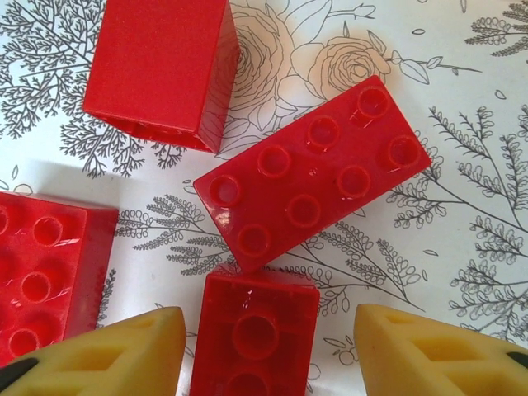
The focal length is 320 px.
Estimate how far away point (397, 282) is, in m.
0.11
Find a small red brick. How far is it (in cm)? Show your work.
Position in the image: (256, 338)
Endpoints: (199, 328), (312, 343)
Span in pixels = √((312 − 199)² + (343 − 328)²) = 114 px
Actual span ≈ 3.1 cm
Distance from the camera = focal length × actual span / span in pixels = 320 × 3.1 / 114 = 8.7 cm
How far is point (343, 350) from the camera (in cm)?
11.0
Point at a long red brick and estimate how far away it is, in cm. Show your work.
Position in the image: (318, 169)
Endpoints: (218, 229), (404, 118)
Span in pixels = √((404 − 218)² + (229 − 118)²) = 217 px
Actual span ≈ 6.3 cm
Distance from the camera = focal length × actual span / span in pixels = 320 × 6.3 / 217 = 9.3 cm
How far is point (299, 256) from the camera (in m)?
0.11
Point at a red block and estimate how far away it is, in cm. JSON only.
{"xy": [161, 66], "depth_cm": 8.3}
